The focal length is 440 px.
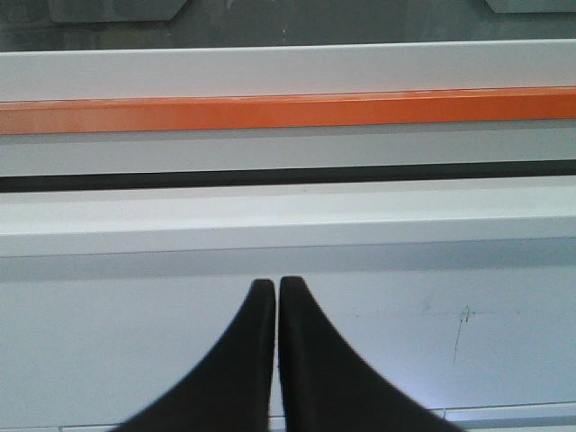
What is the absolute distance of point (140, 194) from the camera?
367 mm

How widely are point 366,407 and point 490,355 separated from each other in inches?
15.57

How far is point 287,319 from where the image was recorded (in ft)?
0.311

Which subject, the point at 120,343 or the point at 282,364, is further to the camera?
the point at 120,343

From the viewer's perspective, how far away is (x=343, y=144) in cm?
36.4

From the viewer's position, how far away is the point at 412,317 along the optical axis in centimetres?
37.9

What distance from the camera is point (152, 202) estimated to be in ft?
1.174

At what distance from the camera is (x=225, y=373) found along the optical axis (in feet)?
0.243

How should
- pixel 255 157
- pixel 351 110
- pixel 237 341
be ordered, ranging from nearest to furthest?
1. pixel 237 341
2. pixel 351 110
3. pixel 255 157

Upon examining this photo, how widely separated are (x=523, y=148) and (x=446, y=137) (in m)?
0.069

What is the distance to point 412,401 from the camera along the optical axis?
0.217 ft

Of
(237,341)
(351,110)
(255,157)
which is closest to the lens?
(237,341)

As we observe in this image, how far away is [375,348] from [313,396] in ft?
1.147

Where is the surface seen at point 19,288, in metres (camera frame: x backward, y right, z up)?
(-0.358, -0.203, -0.072)

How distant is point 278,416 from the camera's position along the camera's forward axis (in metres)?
0.410

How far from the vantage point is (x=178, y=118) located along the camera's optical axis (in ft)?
1.123

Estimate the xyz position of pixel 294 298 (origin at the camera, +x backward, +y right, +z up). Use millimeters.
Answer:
(-102, 4, -23)

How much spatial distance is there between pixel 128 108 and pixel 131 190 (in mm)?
71

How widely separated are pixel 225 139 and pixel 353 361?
0.296 metres

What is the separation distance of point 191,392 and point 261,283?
1.74 inches

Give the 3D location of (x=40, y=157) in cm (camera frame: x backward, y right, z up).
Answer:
(-36.5, -19.1, 3.3)

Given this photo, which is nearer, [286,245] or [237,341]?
[237,341]
